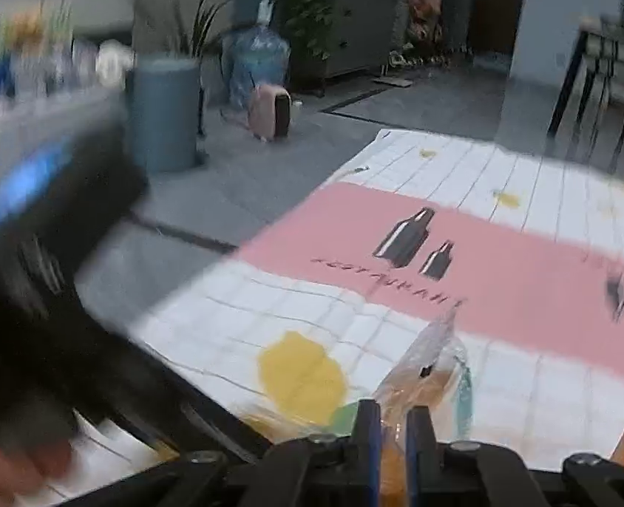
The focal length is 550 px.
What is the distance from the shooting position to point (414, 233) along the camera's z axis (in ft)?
2.171

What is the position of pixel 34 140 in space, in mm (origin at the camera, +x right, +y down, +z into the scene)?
(-816, -332, 1450)

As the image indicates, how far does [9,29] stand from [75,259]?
1684 mm

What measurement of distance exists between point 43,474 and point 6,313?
6.5cm

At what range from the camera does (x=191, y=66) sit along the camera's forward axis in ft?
5.680

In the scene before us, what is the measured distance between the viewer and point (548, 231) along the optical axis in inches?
28.00

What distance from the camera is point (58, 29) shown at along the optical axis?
161.3 cm

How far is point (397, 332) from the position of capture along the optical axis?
0.473 metres

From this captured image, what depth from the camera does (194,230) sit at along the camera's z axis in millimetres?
1476

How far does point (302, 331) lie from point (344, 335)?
3.6 cm

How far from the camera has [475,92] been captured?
154.46 inches

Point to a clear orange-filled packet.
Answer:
(427, 372)

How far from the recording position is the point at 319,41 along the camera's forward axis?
291.5cm

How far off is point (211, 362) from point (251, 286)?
119 millimetres

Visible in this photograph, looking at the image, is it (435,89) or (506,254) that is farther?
(435,89)

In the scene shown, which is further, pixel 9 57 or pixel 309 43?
pixel 309 43

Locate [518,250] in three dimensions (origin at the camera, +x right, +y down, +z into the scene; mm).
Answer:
(252, -6, 649)

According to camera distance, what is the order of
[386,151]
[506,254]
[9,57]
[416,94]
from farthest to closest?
[416,94] > [9,57] > [386,151] > [506,254]
